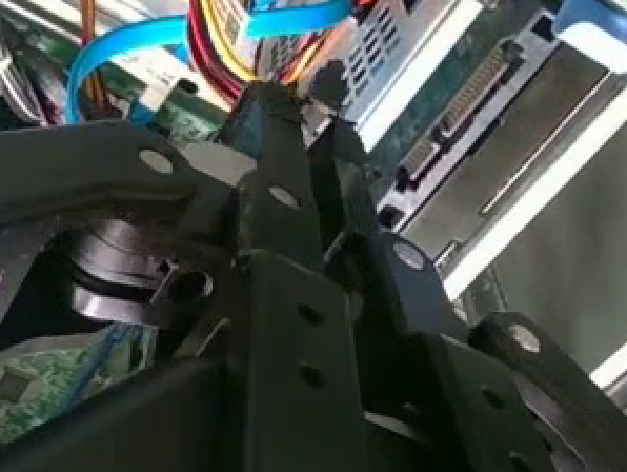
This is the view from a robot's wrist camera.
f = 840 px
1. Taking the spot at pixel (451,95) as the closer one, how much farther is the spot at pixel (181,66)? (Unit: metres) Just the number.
0.090
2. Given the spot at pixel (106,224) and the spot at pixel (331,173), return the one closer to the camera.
spot at pixel (106,224)
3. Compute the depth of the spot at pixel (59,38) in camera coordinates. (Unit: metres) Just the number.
0.312
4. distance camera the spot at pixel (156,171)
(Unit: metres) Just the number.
0.110
